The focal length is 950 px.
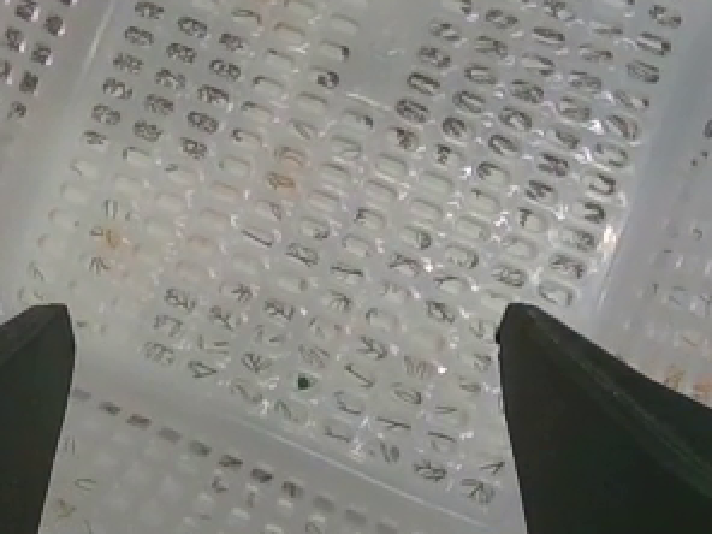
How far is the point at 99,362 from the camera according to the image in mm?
315

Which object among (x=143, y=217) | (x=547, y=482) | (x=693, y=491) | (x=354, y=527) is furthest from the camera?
(x=143, y=217)

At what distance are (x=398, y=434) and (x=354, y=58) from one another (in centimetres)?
12.3

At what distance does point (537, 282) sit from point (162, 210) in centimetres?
12.5

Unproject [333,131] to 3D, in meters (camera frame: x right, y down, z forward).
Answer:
(-0.008, -0.045, 0.310)

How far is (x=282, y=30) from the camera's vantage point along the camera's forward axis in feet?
1.026

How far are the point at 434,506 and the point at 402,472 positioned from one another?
0.046 ft

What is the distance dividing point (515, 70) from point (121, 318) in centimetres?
15.4

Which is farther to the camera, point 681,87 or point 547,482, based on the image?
point 681,87

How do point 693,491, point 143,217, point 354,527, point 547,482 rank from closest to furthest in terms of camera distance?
point 693,491
point 547,482
point 354,527
point 143,217

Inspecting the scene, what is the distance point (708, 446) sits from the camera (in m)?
0.093

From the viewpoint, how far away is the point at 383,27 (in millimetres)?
309

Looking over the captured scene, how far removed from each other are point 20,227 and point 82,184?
2.7 centimetres

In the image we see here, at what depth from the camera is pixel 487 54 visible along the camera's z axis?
30.7cm

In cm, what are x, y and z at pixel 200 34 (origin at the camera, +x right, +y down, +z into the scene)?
(-5.3, -7.9, 31.5)

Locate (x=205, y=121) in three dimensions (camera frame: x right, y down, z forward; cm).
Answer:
(-5.1, -5.0, 31.6)

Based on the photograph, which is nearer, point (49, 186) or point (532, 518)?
point (532, 518)

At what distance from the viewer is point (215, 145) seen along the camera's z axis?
31.3 cm

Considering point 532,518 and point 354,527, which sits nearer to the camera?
point 532,518

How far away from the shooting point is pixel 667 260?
28.5 cm

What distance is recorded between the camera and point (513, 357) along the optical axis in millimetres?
145

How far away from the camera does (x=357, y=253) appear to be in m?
0.311

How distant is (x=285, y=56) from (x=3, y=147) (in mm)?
98
